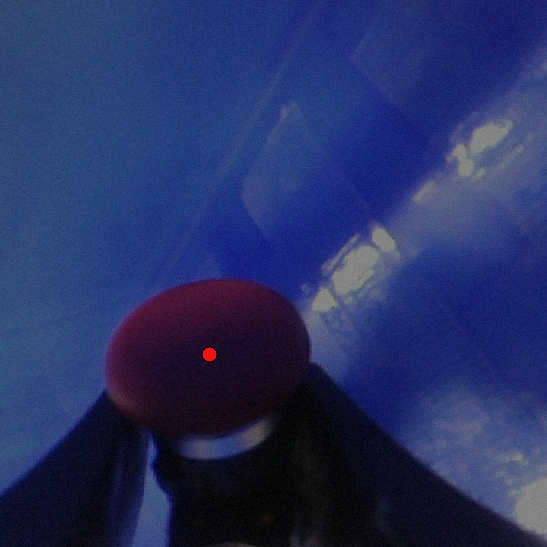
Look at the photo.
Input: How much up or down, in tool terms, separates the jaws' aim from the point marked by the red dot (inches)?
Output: 0.9 inches up
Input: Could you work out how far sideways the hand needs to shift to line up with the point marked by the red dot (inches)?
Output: 0.1 inches to the left
